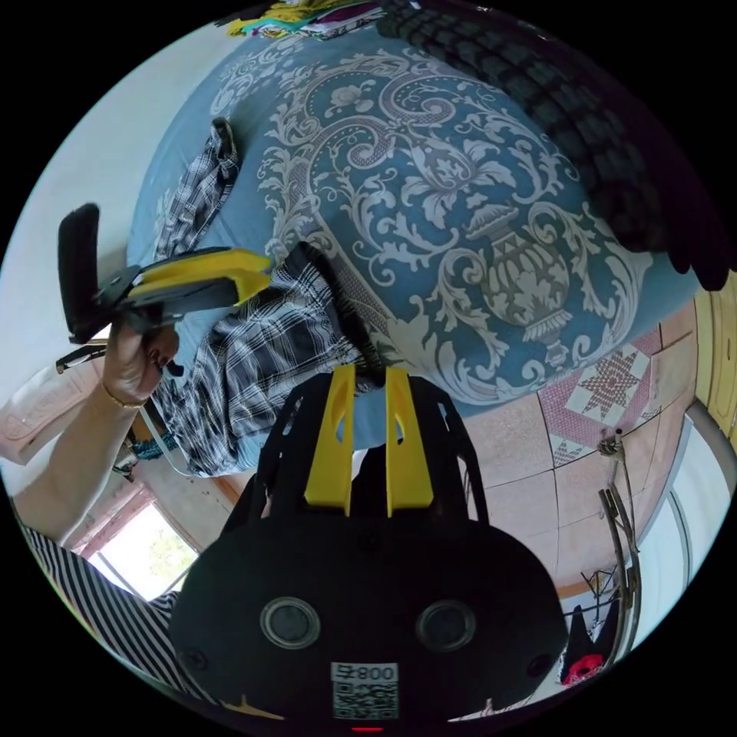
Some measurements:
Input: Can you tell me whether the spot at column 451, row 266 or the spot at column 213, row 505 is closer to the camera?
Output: the spot at column 451, row 266
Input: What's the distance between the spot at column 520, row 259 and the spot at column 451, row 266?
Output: 5.0 centimetres
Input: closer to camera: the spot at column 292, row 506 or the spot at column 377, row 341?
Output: the spot at column 292, row 506
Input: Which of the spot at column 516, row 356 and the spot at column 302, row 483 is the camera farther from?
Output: the spot at column 516, row 356
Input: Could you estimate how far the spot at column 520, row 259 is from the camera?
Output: 11.2 centimetres
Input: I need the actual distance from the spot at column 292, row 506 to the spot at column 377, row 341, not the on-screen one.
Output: 13.8 centimetres
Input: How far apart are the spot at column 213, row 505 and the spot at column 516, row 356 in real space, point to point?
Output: 310.3 centimetres
